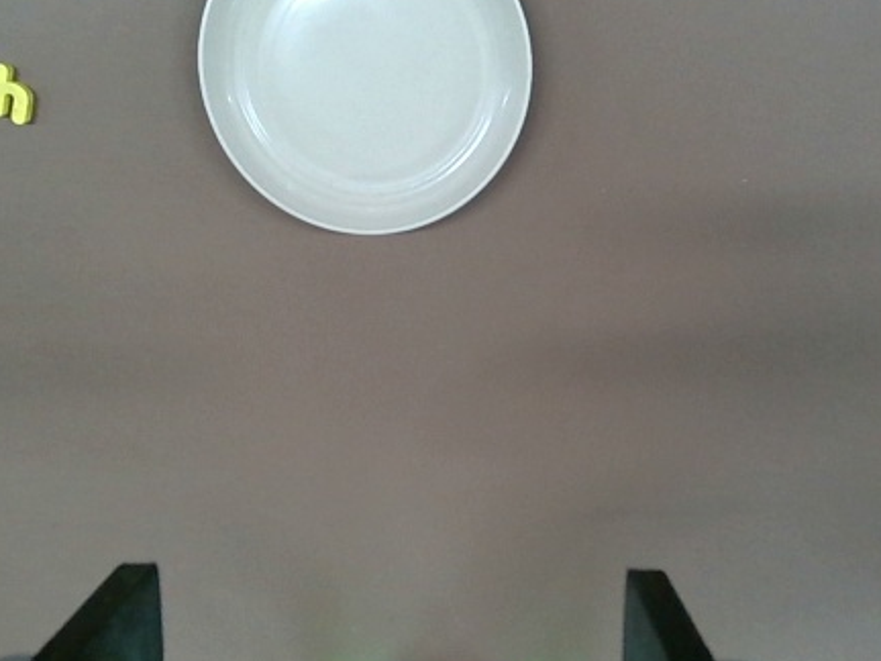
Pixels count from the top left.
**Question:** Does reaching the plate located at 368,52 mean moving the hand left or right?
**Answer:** left

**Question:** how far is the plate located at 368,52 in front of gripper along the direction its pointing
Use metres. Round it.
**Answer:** 0.34 m

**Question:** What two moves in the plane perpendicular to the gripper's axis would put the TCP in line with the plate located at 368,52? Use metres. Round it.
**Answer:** left by 0.04 m and up by 0.17 m

